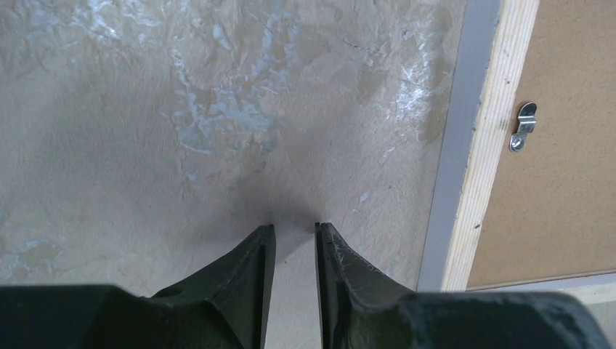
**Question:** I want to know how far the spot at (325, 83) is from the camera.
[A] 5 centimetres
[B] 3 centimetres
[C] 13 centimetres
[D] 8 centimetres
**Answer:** C

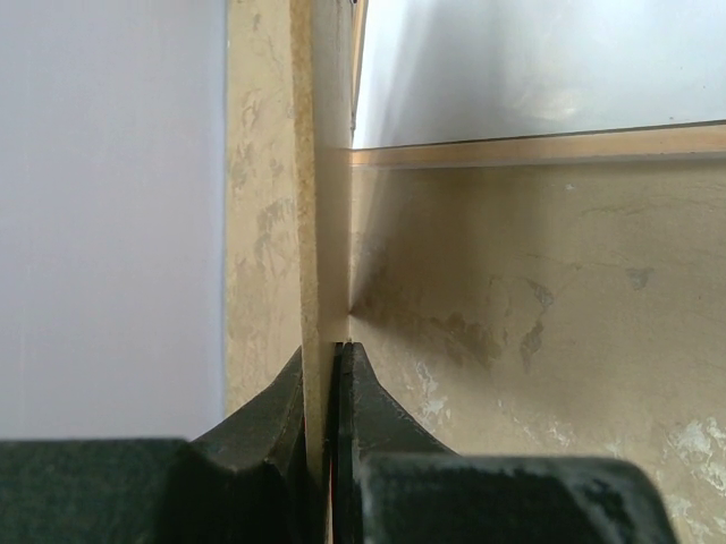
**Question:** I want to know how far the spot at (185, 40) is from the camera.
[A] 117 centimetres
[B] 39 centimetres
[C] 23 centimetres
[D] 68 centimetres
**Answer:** D

